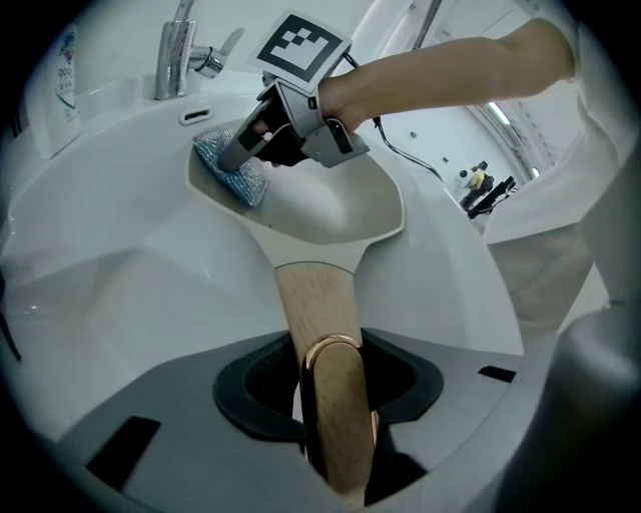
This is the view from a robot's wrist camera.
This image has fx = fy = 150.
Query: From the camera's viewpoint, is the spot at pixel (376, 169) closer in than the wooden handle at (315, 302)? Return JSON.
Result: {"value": false}
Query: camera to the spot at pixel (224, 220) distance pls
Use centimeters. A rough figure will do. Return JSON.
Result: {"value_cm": 18}
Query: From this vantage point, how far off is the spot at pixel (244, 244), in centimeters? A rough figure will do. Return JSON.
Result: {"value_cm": 17}
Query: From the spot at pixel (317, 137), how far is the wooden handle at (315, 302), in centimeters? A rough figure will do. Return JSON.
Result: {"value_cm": 15}
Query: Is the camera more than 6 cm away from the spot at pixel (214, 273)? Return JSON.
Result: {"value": true}
